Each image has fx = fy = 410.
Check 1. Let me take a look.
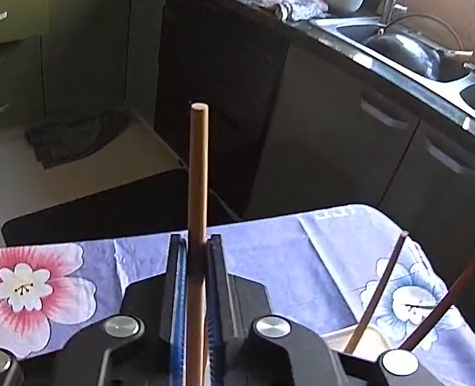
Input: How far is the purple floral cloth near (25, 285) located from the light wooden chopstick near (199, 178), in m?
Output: 0.356m
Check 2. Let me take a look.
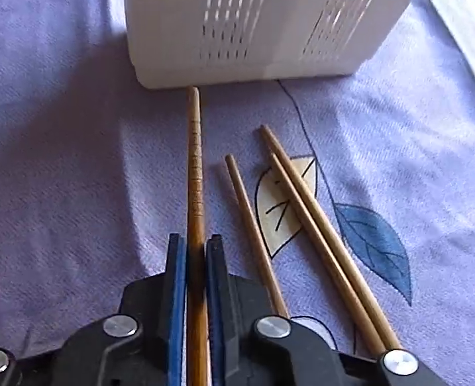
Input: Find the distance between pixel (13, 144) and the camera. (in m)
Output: 0.174m
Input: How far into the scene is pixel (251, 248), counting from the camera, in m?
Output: 0.179m
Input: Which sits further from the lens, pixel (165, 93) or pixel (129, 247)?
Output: Pixel (165, 93)
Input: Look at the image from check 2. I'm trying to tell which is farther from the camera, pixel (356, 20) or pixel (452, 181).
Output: Pixel (452, 181)
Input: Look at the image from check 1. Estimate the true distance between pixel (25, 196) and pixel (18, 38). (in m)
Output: 0.601m
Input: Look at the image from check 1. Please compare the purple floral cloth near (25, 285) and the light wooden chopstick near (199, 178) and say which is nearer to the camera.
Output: The light wooden chopstick
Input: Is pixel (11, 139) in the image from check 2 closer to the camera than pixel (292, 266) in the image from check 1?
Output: Yes
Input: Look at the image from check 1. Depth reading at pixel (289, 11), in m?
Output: 0.979m
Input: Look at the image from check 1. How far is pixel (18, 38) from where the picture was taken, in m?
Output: 1.220m
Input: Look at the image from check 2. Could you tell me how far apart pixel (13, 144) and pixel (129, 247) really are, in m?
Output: 0.076m
